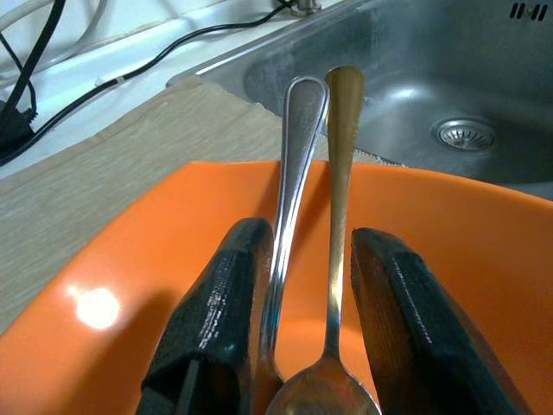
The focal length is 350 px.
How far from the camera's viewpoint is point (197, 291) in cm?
6.8

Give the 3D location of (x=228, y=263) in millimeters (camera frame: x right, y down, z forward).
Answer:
(-10, 11, 73)

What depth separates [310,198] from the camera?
15.0cm

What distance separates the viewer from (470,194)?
4.89 inches

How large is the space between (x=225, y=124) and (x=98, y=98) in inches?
6.79

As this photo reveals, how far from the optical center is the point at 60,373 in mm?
119

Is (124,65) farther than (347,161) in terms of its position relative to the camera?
Yes

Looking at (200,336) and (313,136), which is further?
(313,136)

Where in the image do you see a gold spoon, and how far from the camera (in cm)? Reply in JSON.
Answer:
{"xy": [342, 172], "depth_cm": 14.2}

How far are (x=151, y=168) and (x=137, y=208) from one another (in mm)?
130

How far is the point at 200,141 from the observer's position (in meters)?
0.287

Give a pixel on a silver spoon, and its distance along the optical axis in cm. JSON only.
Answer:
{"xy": [295, 172], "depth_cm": 14.5}

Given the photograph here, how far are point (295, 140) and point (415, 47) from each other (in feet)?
1.839

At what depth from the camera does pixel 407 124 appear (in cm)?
60.5

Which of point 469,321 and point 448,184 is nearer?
point 469,321

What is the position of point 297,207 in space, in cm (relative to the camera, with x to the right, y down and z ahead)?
(0.7, 0.0, 14.0)

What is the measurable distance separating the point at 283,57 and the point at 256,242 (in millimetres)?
417

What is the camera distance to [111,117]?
13.47 inches

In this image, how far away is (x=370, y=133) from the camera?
58.6cm
